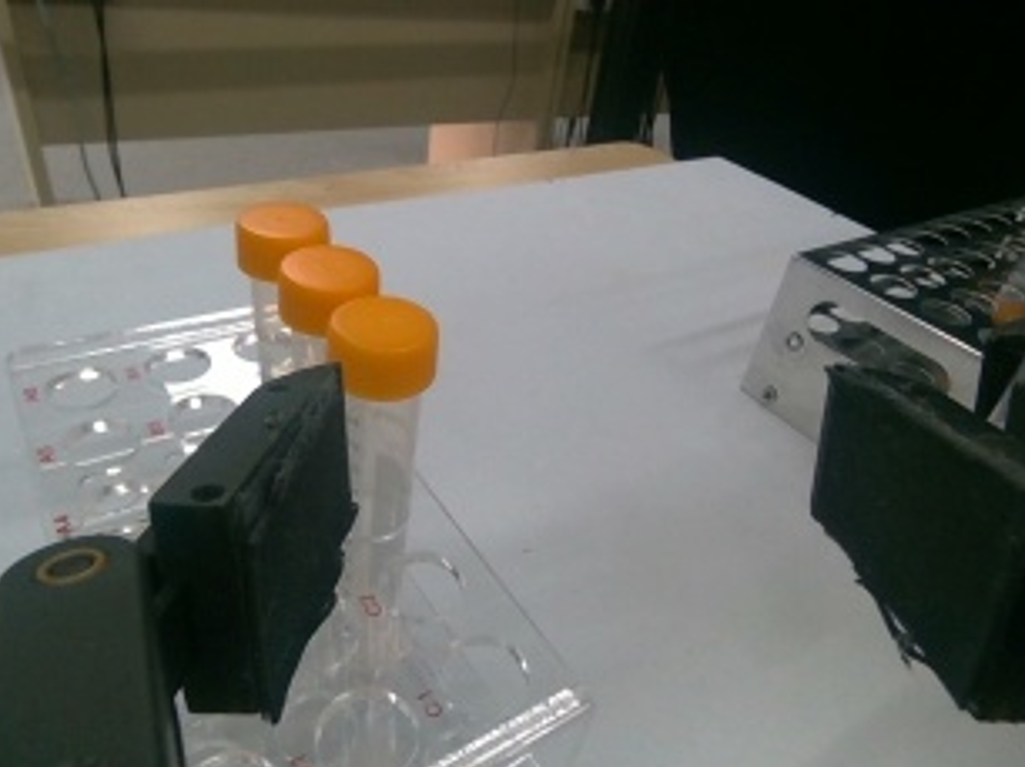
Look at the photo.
Q: Could you tell me the width of the cap located at [383, 329]?
[A] 31 millimeters
[B] 20 millimeters
A: B
Q: How far is the cap located at [383, 329] from where the picture was taken?
[A] 234 millimeters
[B] 405 millimeters
[C] 78 millimeters
[D] 135 millimeters
A: D
